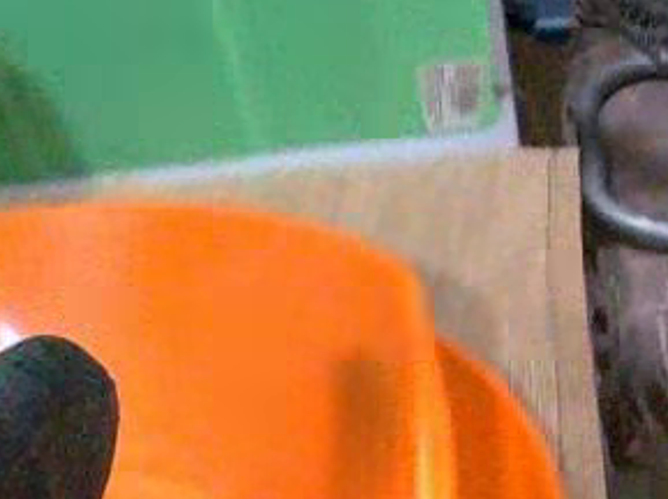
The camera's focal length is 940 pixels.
distance from the surface at (611, 54) to the surface at (521, 252) is roughly 471 mm
In camera coordinates, the surface at (387, 225) has a depth of 307 mm.
For the surface at (347, 63) versus the surface at (627, 146), closer to the camera is the surface at (347, 63).
Comparing the surface at (611, 54) with the surface at (357, 35), the nearer to the camera is the surface at (357, 35).
